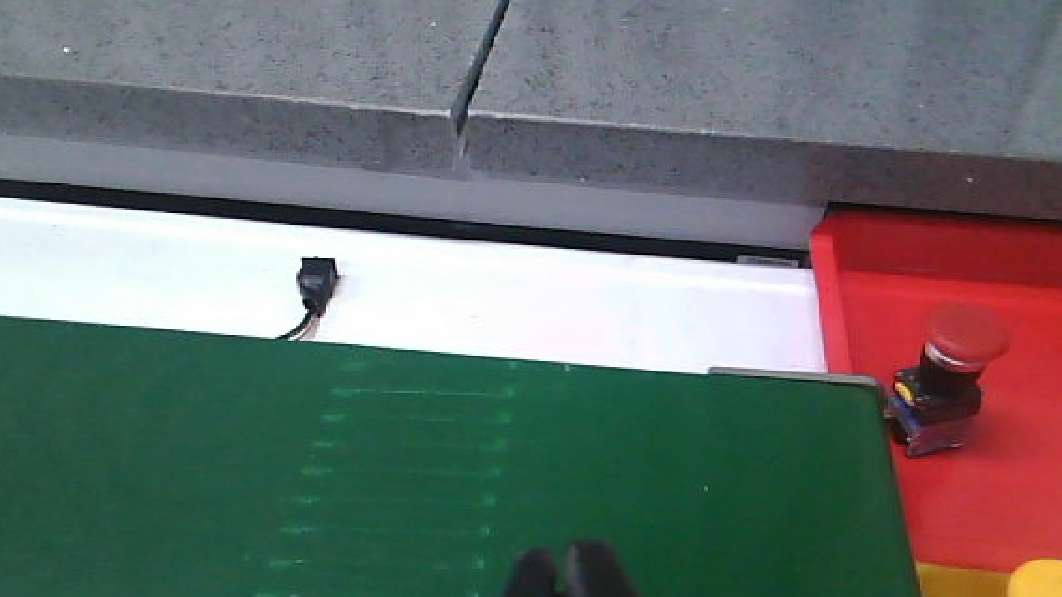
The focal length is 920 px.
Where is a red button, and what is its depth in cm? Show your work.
Location: (965, 332)
Endpoints: (928, 334), (1006, 334)
Size in the image = 1006 - 928 = 78 px
True size ≈ 3.5 cm
Distance = focal length × true size / size in the image = 920 × 3.5 / 78 = 41.3 cm
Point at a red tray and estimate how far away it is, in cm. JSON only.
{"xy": [1053, 478], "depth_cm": 46.7}
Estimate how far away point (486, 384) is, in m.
0.410
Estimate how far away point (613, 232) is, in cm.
59.4
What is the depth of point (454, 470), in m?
0.378
